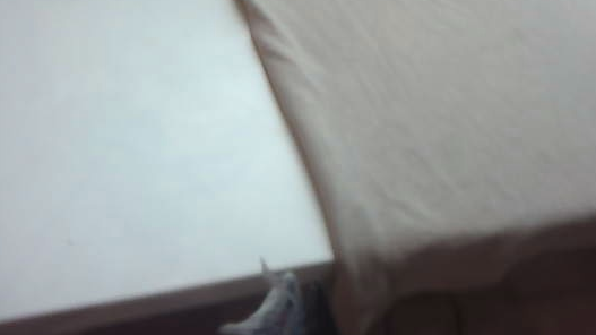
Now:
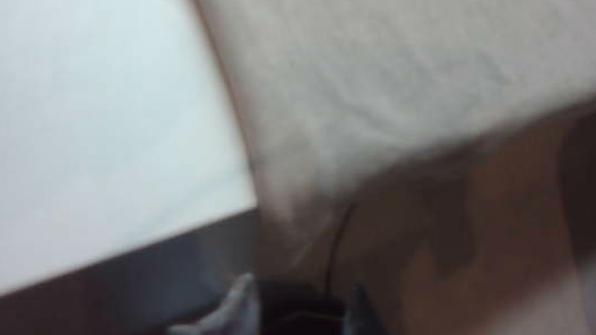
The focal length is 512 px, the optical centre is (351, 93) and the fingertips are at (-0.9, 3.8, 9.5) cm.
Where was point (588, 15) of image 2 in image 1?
[574, 160]
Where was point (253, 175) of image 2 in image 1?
[331, 238]
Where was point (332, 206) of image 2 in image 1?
[386, 271]
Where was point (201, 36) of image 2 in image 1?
[298, 151]
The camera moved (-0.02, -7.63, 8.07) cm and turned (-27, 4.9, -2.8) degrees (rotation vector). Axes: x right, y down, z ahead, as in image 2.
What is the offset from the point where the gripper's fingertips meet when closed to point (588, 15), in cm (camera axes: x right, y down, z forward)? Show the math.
Same point in image 1: (574, 160)
Lens distortion: small
With the camera's turn undone = (574, 160) rotated by (27, -4.9, 2.8) degrees = (534, -77)
Shift in y = -77 - 15 = -92 px
Pixels from centre = -77 - 93 = -170 px
Depth = (focal length · move down - pixels from centre · move ahead) / shift = (512 · (-7.63) - (-170) · 8.07) / (-92) = (-3906.56 - (-1371.9)) / (-92) = -2534.66 / (-92) = 27.6 cm
Right of the camera = (x - centre x) · depth / focal length = (588 - 351) · 27.6 / 512 = 12.8 cm
Down from the camera = (y - centre y) · depth / focal length = (15 - 93) · 27.6 / 512 = -4.2 cm
From the fingertips = (right, down, depth) - fingertips = (12.8, -4.2, 27.6) - (-0.9, 3.8, 9.5) = (13.7, -8.0, 18.1) cm
Between the fingers? no
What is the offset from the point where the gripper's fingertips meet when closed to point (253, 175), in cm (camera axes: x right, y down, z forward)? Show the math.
Same point in image 1: (331, 238)
Lens distortion: small
With the camera's turn undone = (331, 238) rotated by (27, -4.9, 2.8) degrees = (286, -10)
Shift in y = -10 - 175 = -185 px
Pixels from centre = -10 - 93 = -103 px
Depth = (focal length · move down - pixels from centre · move ahead) / shift = (512 · (-7.63) - (-103) · 8.07) / (-185) = (-3906.56 - (-831.21)) / (-185) = -3075.35 / (-185) = 16.6 cm
Right of the camera = (x - centre x) · depth / focal length = (253 - 351) · 16.6 / 512 = -3.2 cm
Down from the camera = (y - centre y) · depth / focal length = (175 - 93) · 16.6 / 512 = 2.7 cm
From the fingertips = (right, down, depth) - fingertips = (-3.2, 2.7, 16.6) - (-0.9, 3.8, 9.5) = (-2.3, -1.1, 7.1) cm
Between the fingers? no
